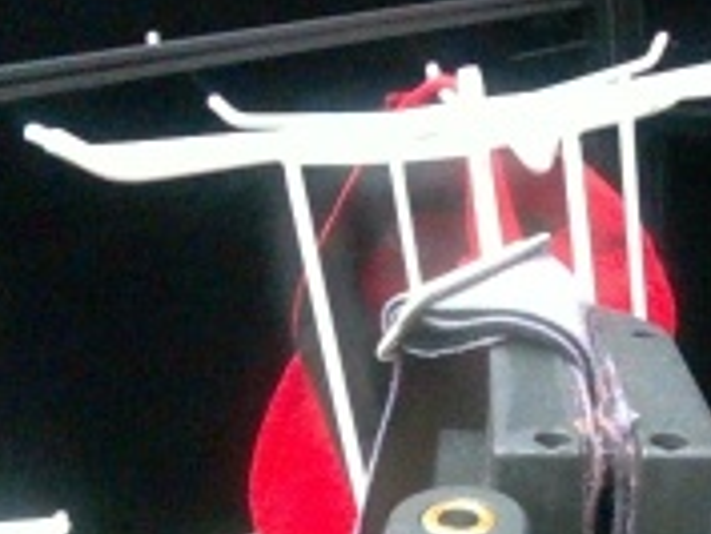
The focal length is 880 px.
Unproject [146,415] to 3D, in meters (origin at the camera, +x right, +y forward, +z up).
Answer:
(-0.298, 1.313, -0.219)

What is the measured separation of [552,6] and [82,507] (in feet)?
3.451

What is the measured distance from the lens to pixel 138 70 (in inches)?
46.14

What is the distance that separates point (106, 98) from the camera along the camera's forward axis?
1213 millimetres

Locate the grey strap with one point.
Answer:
[488, 307]

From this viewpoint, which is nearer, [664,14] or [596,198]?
[596,198]

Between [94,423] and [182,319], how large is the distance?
0.190m

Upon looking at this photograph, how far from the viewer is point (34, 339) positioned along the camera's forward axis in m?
1.230

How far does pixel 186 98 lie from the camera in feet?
4.119

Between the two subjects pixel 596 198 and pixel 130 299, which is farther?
pixel 130 299

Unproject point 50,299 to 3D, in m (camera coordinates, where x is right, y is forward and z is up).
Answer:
(-0.398, 1.230, -0.046)

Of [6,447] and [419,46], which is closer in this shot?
[6,447]

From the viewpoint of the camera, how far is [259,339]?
1362mm

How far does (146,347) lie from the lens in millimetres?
1295

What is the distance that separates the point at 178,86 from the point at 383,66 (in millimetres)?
307

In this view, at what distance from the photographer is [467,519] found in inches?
2.84

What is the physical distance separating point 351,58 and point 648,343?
4.176 feet

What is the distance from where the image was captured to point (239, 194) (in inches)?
51.53
